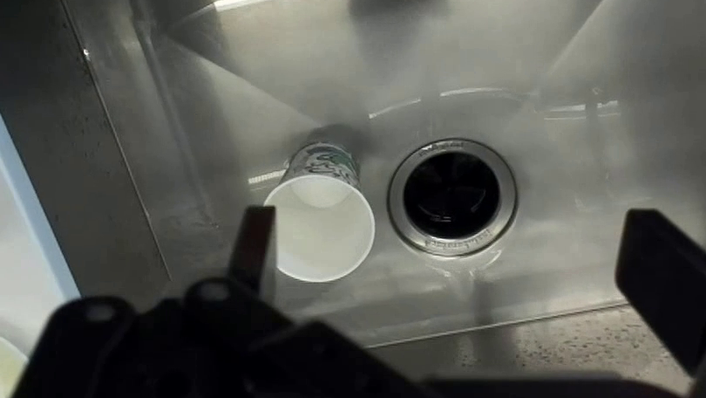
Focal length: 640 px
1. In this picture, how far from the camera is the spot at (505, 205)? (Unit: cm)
58.4 centimetres
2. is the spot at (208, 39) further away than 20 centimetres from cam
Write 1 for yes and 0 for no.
1
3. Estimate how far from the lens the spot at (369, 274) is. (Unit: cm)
61.5 centimetres
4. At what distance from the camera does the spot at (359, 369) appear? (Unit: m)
0.090 metres
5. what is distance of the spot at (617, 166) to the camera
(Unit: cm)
56.5 centimetres
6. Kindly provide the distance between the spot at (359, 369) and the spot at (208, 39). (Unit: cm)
48.1 centimetres
